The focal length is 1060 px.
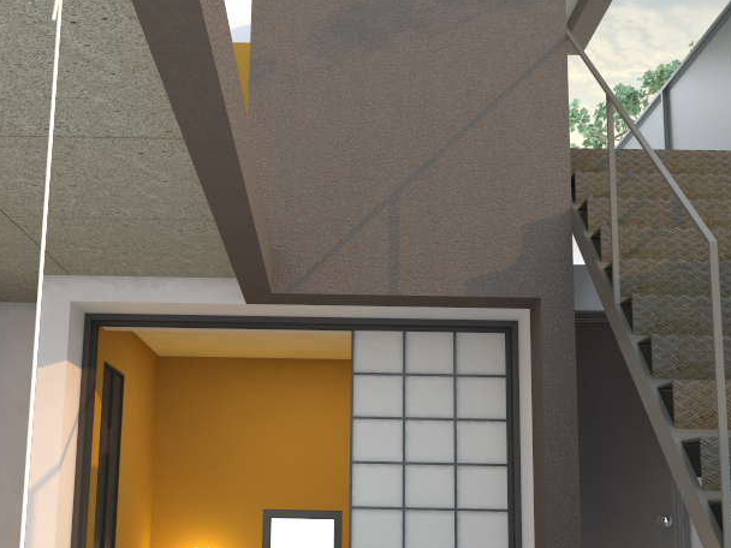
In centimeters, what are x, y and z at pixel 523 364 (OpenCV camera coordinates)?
(90, 52, 608)

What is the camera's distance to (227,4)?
9.70 metres

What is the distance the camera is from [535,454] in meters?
5.67

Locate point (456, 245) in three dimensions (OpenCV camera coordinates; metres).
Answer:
(0.48, -0.15, 5.67)

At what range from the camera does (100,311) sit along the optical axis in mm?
6155

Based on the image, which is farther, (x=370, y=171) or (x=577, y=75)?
(x=577, y=75)

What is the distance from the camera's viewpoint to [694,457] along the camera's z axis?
3.99 m

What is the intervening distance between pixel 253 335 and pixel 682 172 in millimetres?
3341

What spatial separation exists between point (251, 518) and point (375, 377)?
2964 millimetres

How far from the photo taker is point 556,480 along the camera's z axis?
5.42 metres

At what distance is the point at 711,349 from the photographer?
4.37m

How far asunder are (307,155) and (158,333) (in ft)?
8.65

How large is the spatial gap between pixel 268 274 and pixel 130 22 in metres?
2.56

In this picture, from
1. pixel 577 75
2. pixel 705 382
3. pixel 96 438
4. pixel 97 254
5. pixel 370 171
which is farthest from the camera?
pixel 577 75

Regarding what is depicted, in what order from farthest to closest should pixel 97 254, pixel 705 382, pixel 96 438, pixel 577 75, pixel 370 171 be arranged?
pixel 577 75, pixel 96 438, pixel 370 171, pixel 97 254, pixel 705 382

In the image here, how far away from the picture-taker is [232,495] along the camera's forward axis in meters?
8.72

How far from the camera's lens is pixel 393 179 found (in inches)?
226

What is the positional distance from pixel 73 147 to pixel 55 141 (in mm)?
79

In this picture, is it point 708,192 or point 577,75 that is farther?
point 577,75

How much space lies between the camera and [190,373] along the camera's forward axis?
894cm

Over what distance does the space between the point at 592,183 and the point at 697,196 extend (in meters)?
0.57

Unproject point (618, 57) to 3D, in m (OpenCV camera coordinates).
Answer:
(4.38, -3.76, 18.77)
